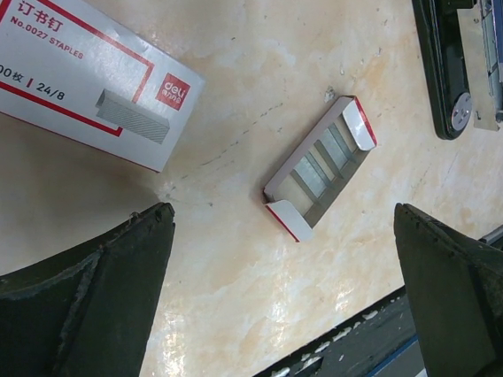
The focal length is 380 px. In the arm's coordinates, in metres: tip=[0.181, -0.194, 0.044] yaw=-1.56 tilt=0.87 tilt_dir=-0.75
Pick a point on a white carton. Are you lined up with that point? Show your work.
White carton: at (40, 58)
Spot straight below the gripper: (232, 189)
Offset right in the picture ~ -0.070 m
Offset up in the picture ~ 0.060 m
Picture right, in the arm's axes = (cos(yaw), sin(yaw)) = (cos(-1.56), sin(-1.56)) = (0.011, -1.000)
Picture up, in the arm's axes = (-sin(yaw), cos(yaw)) = (1.000, 0.011)
Move = offset right * picture right + offset up * picture up = -0.070 * (0.011, -1.000) + 0.060 * (1.000, 0.011) = (0.059, 0.071) m
Target = tip + move = (0.181, -0.194) + (0.059, 0.071) = (0.240, -0.123) m
Distance to move = sqrt(0.059**2 + 0.071**2) = 0.092 m
Lined up (within 0.02 m)? 0.092 >= 0.02, so no
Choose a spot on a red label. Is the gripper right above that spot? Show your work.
Red label: at (173, 91)
Spot straight below the gripper: (232, 189)
Offset right in the picture ~ -0.031 m
Offset up in the picture ~ 0.048 m
Picture right, in the arm's axes = (cos(yaw), sin(yaw)) = (cos(-1.56), sin(-1.56)) = (0.011, -1.000)
Picture up, in the arm's axes = (-sin(yaw), cos(yaw)) = (1.000, 0.011)
Move = offset right * picture right + offset up * picture up = -0.031 * (0.011, -1.000) + 0.048 * (1.000, 0.011) = (0.048, 0.032) m
Target = tip + move = (0.181, -0.194) + (0.048, 0.032) = (0.229, -0.162) m
Distance to move = sqrt(0.048**2 + 0.032**2) = 0.058 m
Lined up (within 0.02 m)? 0.058 >= 0.02, so no
